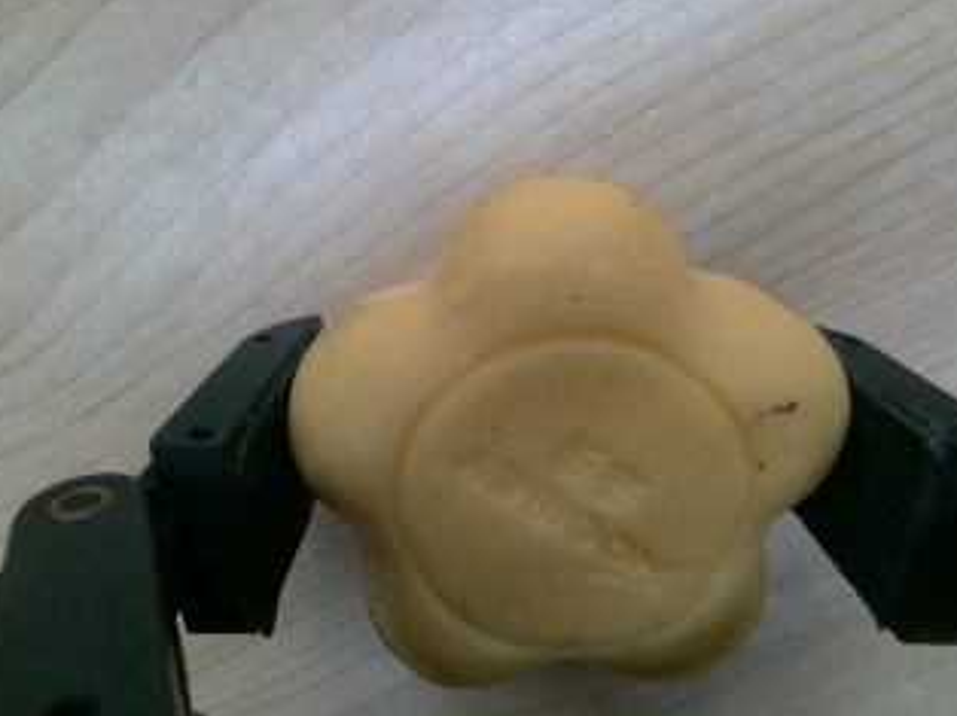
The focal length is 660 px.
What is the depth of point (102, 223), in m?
0.104
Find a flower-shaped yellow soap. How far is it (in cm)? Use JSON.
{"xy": [571, 406], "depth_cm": 5.8}
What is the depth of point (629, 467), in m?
0.060
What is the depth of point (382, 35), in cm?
9.8
